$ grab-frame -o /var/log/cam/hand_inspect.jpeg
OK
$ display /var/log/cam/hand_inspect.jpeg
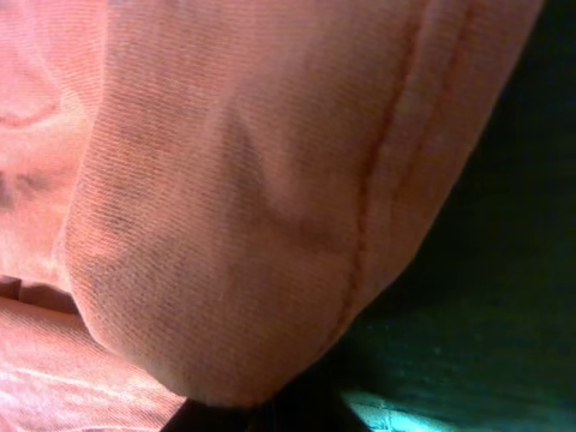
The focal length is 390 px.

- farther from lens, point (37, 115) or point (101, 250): Point (37, 115).
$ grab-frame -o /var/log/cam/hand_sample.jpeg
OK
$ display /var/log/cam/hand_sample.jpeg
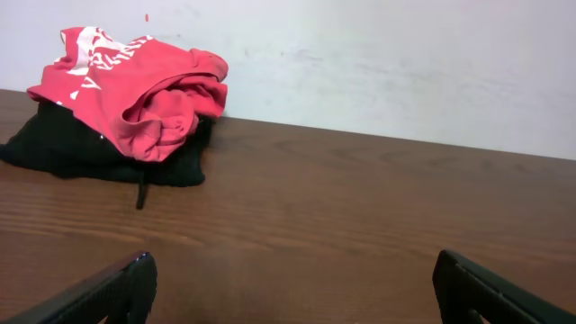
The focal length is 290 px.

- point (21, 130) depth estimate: 36.2cm.
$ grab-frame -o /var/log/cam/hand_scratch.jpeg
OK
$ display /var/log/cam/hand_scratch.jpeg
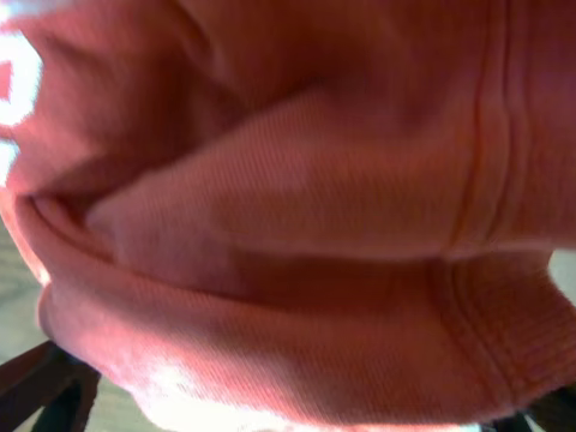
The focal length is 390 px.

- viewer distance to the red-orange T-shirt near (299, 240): 6.7cm.
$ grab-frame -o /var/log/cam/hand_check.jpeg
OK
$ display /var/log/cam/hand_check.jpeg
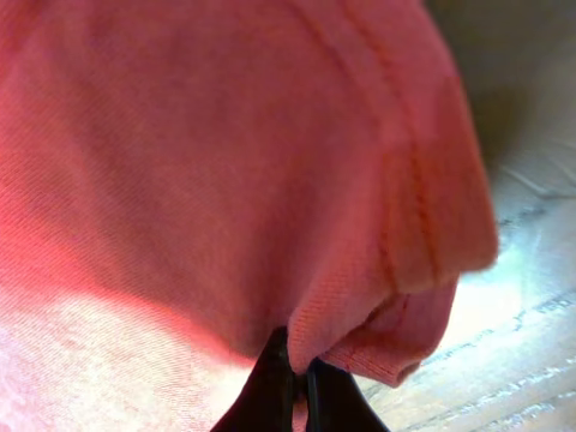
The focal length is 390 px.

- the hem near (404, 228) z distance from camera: 7.2cm.
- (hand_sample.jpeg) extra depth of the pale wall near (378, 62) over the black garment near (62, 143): 23.2cm.
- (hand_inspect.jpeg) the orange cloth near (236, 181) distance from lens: 6.6cm.
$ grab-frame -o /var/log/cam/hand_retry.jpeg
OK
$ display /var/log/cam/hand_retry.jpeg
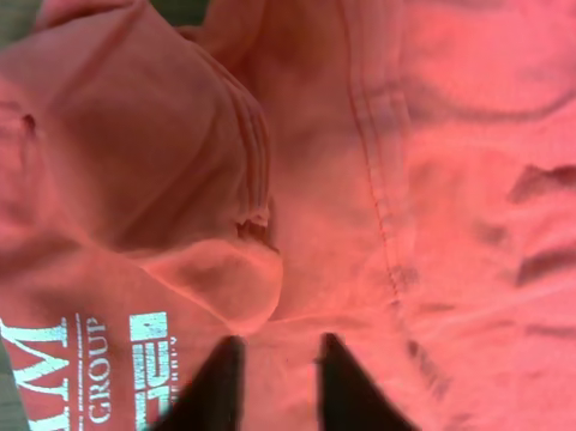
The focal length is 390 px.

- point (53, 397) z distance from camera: 13.7cm.
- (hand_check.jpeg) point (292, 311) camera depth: 8.6cm.
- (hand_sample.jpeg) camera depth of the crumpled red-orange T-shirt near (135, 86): 33.9cm.
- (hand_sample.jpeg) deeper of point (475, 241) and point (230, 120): Point (230, 120).
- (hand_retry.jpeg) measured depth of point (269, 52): 15.5cm.
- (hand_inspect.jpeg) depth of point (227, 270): 6.7cm.
